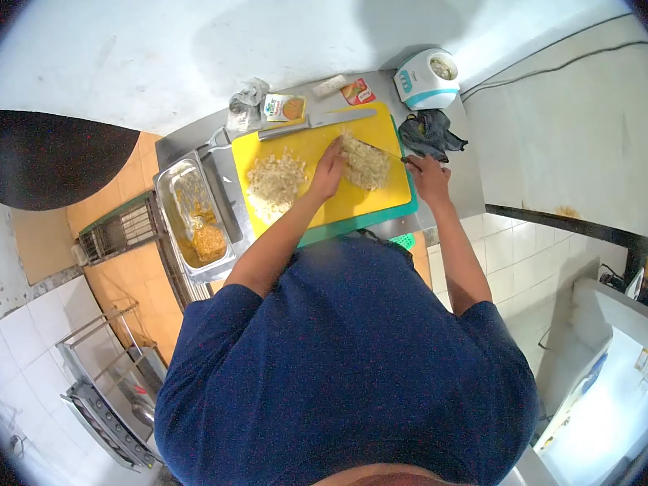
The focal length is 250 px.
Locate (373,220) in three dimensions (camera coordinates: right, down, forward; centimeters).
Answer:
(13.8, -6.3, 68.1)

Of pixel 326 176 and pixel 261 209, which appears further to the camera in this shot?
pixel 261 209

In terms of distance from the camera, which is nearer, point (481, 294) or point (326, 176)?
point (481, 294)

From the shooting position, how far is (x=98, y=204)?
1.37 m

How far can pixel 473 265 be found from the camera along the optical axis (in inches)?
17.41

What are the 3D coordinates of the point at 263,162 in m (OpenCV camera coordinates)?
(-0.163, -0.214, 0.625)

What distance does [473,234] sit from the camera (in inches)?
58.43

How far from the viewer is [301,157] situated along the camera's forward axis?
632 millimetres

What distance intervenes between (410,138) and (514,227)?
4.980 ft

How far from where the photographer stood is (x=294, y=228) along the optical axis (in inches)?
19.24

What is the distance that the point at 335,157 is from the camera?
21.57 inches

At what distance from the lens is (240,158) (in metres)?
0.62

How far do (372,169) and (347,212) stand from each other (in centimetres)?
13.2

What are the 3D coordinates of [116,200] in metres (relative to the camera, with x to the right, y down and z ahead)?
(-1.563, -0.316, 1.372)

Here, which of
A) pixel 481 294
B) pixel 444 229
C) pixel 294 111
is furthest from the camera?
pixel 294 111

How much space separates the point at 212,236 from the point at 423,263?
116.9 cm

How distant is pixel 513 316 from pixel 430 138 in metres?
1.81

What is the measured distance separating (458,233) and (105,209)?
2274 mm

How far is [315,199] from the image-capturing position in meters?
0.53

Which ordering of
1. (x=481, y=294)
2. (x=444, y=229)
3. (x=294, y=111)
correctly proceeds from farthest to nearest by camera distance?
1. (x=294, y=111)
2. (x=444, y=229)
3. (x=481, y=294)

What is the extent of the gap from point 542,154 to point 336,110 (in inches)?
30.33

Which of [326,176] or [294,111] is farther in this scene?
[294,111]

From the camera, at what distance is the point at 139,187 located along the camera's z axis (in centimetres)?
136.4
